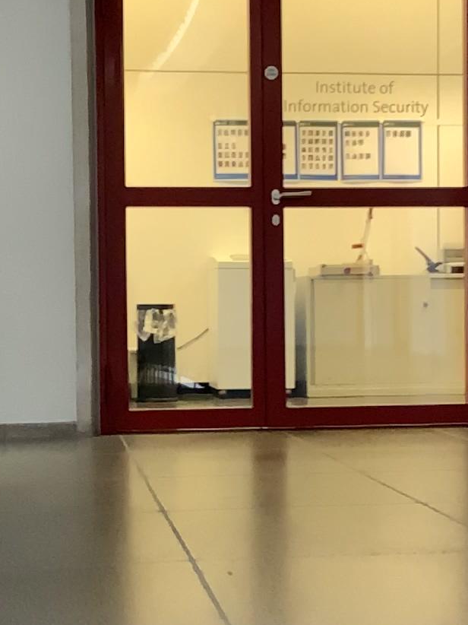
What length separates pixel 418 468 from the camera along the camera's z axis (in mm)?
3998

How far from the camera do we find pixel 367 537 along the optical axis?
2.79 m

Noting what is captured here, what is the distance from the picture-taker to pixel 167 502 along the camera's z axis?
10.7ft

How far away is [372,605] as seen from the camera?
2152 millimetres
